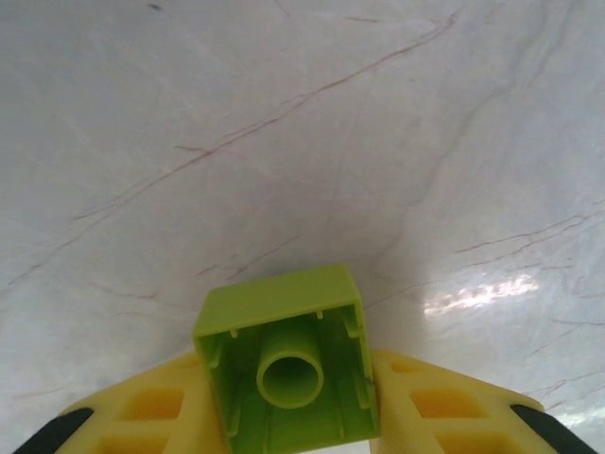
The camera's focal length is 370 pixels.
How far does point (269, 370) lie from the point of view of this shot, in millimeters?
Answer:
78 mm
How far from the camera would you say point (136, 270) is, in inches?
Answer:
3.7 in
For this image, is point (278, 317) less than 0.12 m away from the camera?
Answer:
yes
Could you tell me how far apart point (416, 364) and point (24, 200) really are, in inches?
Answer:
3.9 in
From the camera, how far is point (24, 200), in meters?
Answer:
0.090 m
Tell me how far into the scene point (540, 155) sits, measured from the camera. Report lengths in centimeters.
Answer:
8.4 cm
